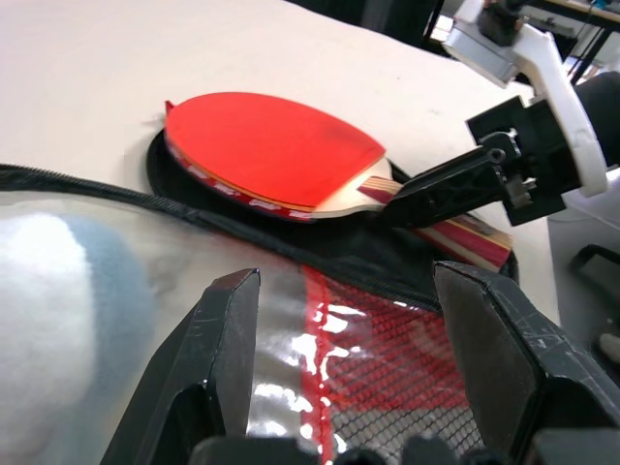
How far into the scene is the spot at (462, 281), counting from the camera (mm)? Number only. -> 90
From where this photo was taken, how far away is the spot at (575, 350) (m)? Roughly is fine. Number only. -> 0.06
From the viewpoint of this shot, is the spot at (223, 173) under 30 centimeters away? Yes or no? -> Yes
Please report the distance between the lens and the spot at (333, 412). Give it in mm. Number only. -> 137
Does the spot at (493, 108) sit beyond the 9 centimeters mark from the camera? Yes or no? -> Yes
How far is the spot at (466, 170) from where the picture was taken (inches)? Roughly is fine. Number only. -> 8
